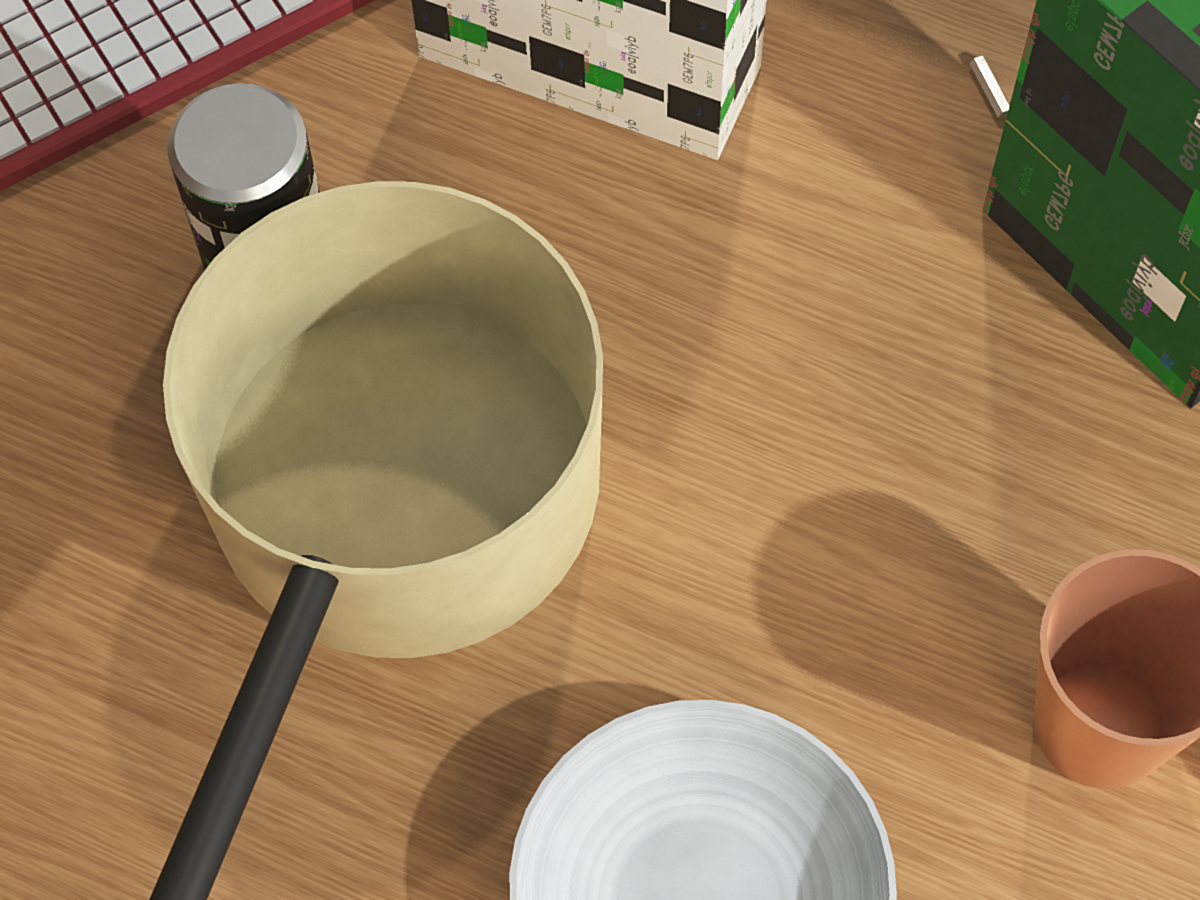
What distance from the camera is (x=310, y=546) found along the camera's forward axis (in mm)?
1191

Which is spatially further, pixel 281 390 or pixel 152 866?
pixel 281 390

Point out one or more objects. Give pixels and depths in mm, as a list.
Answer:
- pot [377,445]: 1214 mm

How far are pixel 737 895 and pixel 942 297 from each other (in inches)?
13.06

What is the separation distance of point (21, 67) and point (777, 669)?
20.28 inches

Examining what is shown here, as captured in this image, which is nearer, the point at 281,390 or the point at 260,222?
the point at 260,222

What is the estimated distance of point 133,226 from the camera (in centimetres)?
127.2

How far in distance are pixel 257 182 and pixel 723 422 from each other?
0.261 meters

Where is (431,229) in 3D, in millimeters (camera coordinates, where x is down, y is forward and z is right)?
(-107, 1179, -82)

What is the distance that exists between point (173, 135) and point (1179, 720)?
0.544 m

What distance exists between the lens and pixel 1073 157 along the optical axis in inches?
45.67

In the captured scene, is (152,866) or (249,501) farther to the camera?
(249,501)

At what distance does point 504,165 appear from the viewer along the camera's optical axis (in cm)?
128.5

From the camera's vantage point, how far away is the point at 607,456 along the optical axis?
121.4 cm

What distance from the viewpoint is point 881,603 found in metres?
1.180

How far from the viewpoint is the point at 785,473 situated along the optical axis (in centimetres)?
120.9

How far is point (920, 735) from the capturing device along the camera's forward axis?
115.2 centimetres

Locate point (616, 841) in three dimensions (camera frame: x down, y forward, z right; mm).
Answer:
(181, 1127, 8)
